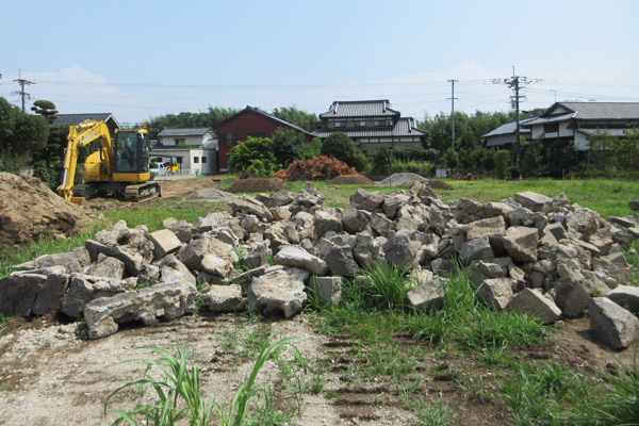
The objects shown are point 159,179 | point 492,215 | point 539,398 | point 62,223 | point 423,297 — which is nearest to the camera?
point 539,398

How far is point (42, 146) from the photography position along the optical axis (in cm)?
1855

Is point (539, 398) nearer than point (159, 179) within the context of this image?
Yes

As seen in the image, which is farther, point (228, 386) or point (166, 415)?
point (228, 386)

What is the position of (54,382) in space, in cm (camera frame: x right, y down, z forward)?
(-173, 111, 280)

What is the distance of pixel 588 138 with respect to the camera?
27.7 m

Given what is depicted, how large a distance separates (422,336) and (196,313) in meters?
2.04

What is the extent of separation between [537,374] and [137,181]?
14.0 meters

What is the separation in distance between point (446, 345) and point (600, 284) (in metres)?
1.95

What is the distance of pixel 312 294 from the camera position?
4.10 m

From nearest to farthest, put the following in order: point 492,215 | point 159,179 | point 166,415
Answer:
point 166,415
point 492,215
point 159,179

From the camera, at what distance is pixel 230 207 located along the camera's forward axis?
707 centimetres

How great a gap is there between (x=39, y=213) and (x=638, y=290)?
7.34m

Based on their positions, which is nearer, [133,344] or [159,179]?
[133,344]

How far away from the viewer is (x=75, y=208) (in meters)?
7.46

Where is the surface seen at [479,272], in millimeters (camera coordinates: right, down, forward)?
(1515, 559, 4055)

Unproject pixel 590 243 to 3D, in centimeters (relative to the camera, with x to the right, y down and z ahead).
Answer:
(333, 37, 526)

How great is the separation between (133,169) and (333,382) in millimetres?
13322

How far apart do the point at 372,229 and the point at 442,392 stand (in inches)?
118

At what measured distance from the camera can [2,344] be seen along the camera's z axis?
3.42 metres

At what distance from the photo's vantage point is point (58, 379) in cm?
284

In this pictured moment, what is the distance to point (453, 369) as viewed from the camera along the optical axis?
284 centimetres

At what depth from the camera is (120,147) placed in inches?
556
